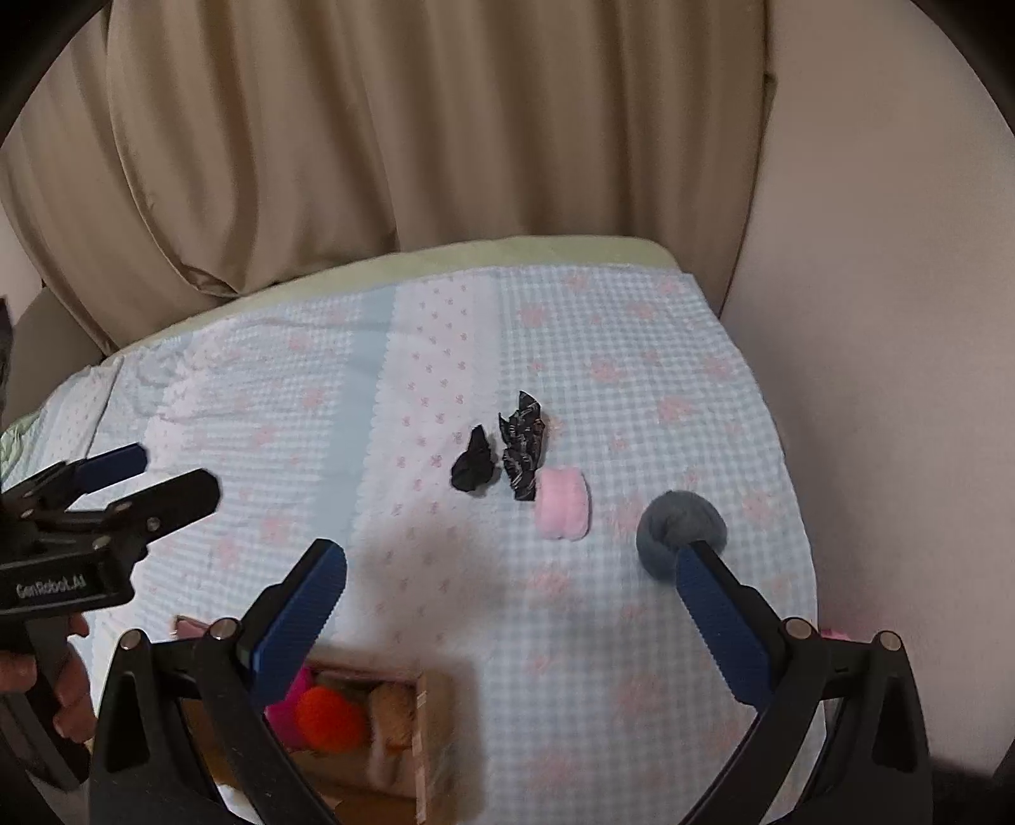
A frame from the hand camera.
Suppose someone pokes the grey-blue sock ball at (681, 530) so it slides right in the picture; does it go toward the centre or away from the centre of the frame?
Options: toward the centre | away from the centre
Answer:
away from the centre
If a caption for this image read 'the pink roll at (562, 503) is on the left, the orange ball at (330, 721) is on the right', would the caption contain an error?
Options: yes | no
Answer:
yes
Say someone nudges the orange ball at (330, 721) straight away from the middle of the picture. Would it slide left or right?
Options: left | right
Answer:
left
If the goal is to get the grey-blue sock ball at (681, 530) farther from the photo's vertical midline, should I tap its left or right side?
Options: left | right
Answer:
left
